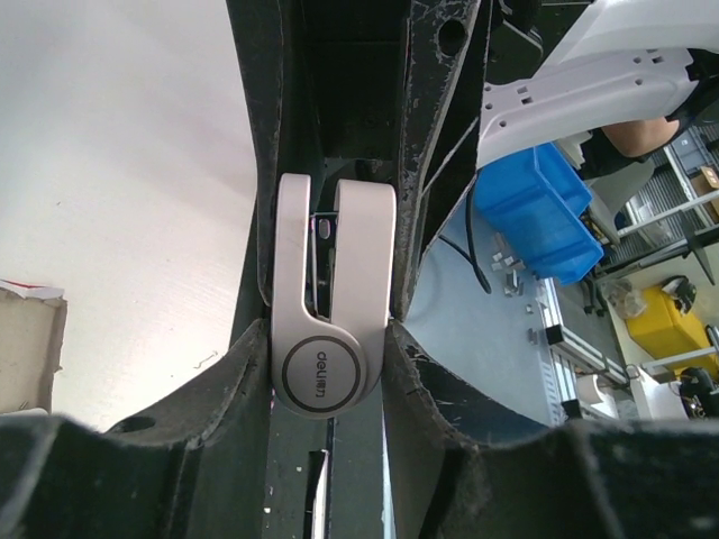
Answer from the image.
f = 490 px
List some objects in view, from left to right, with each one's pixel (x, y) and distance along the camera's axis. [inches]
- blue plastic bin: [534, 198]; 28.3 in
- yellow plastic bin: [662, 330]; 156.8 in

